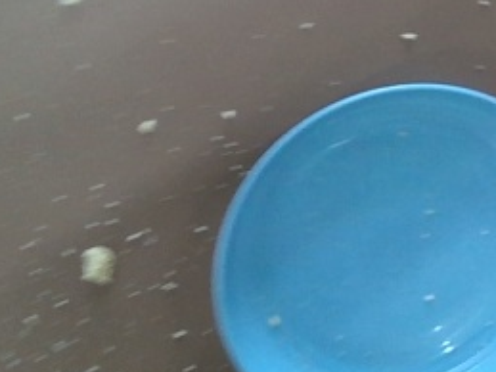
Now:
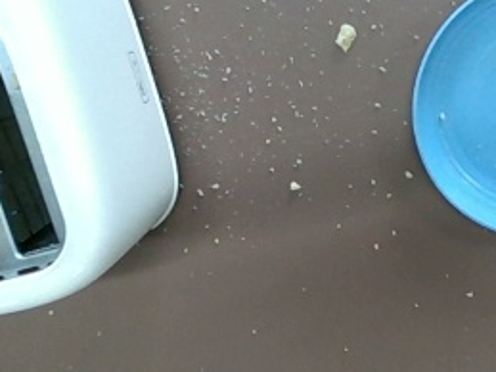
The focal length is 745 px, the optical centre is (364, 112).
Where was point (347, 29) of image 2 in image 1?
[98, 254]
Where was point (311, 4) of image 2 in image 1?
[30, 238]
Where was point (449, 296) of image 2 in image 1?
out of view
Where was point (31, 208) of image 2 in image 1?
out of view
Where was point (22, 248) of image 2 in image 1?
out of view
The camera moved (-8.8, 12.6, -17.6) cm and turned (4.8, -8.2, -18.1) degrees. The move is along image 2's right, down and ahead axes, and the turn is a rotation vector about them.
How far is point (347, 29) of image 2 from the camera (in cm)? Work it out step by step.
Match in image 1: (98, 254)
Lens distortion: small
With the camera's turn undone = (98, 254) rotated by (-4.8, 8.2, 18.1) degrees = (169, 240)
Parallax in y = 240 - 29 = 211 px
Pixels from centre = 240 - 112 = 128 px
Depth = (focal length × move down - pixels from centre × move ahead) / parallax = (745 × 12.6 - 128 × (-17.6)) / 211 = (9387 - (-2252.8)) / 211 = 11639.8 / 211 = 55.2 cm
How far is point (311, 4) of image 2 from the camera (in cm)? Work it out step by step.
Match in image 1: (30, 238)
Lens distortion: small
With the camera's turn undone = (30, 238) rotated by (-4.8, 8.2, 18.1) degrees = (116, 204)
Parallax in y = 204 - 4 = 200 px
Pixels from centre = 204 - 112 = 92 px
Depth = (focal length × move down - pixels from centre × move ahead) / parallax = (745 × 12.6 - 92 × (-17.6)) / 200 = (9387 - (-1619.2)) / 200 = 11006.2 / 200 = 55.0 cm
